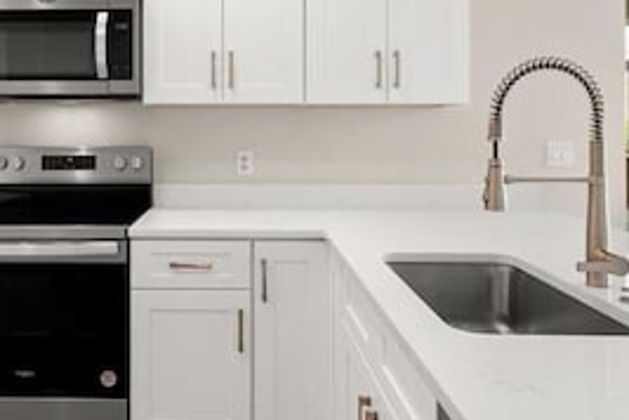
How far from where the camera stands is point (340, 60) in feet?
9.88

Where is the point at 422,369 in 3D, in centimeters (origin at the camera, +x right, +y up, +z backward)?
(16, -24, -119)

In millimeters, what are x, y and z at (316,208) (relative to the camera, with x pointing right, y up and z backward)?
(-1, 14, -3316)

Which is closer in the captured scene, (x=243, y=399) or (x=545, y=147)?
(x=243, y=399)

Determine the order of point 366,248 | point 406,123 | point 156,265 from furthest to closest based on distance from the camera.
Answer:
point 406,123, point 156,265, point 366,248

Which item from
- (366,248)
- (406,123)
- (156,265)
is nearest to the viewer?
(366,248)

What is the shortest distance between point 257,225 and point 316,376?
0.58m

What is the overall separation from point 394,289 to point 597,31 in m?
2.15

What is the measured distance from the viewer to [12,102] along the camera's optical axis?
2.98 metres

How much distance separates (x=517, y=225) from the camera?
2.76m

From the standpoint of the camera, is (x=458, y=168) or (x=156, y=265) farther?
(x=458, y=168)

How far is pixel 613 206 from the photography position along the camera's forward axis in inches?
135

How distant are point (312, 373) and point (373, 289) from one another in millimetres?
1199

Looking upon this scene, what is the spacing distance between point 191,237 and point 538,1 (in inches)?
72.1

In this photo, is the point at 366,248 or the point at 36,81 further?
the point at 36,81

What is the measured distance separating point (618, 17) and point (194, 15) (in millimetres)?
1824

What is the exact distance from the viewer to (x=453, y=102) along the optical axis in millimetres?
3065

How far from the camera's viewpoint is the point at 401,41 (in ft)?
9.91

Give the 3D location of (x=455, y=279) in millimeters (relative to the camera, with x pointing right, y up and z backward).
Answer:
(375, -181, -2128)

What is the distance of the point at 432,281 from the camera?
2119 mm

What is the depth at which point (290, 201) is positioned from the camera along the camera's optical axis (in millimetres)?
3329

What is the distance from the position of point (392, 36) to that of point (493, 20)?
1.83 feet

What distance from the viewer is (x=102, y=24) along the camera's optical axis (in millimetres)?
2797
